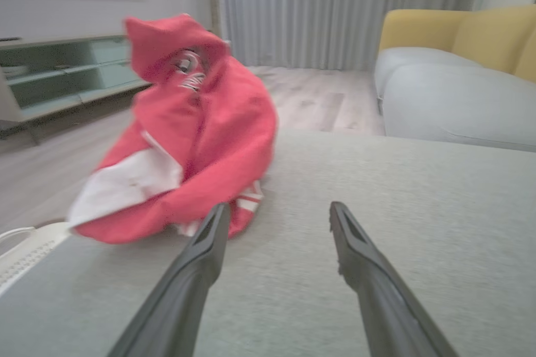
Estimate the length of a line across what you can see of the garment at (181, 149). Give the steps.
Real size ≈ 17.2 cm
Opposite edges: (158, 231), (215, 36)
Size in the image = √((215 − 158)² + (231 − 36)²) = 203 px
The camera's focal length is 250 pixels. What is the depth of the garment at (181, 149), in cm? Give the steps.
Depth = focal length × real size ÷ size in the image = 250 × 17.2 ÷ 203 = 21.2 cm
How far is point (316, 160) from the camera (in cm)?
33.3
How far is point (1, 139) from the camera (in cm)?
140.0
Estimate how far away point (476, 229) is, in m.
0.213
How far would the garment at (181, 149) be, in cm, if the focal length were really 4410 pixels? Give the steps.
Depth = focal length × real size ÷ size in the image = 4410 × 17.2 ÷ 203 = 373.7 cm
